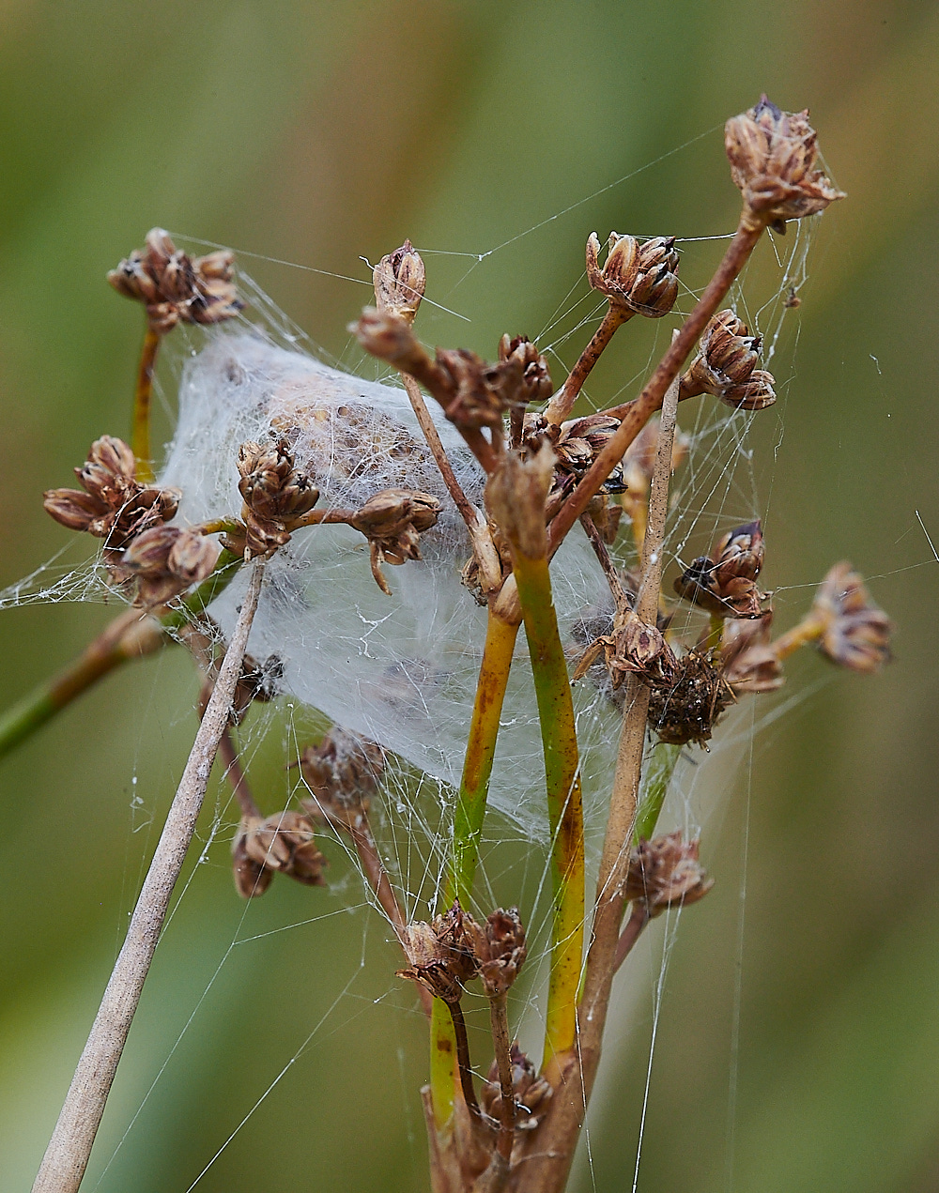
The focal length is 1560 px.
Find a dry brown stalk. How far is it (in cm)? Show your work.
Location: (661, 374)
Edges: (551, 551), (761, 220)
Size in the image = sqrt((761 - 551)**2 + (551 - 220)**2) = 392 px
True size ~ 2.1 cm
Depth = focal length * true size / size in the image = 1560 * 2.1 / 392 = 8.4 cm
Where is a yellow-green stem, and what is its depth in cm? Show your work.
Location: (556, 798)
Edges: (542, 558), (571, 1046)
Size in the image = sqrt((571 - 542)**2 + (1046 - 558)**2) = 489 px
True size ~ 2.8 cm
Depth = focal length * true size / size in the image = 1560 * 2.8 / 489 = 8.9 cm
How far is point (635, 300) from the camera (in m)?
0.096
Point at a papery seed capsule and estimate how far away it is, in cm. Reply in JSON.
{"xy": [777, 163], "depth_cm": 8.2}
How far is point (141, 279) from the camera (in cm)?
13.0
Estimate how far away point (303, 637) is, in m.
0.126
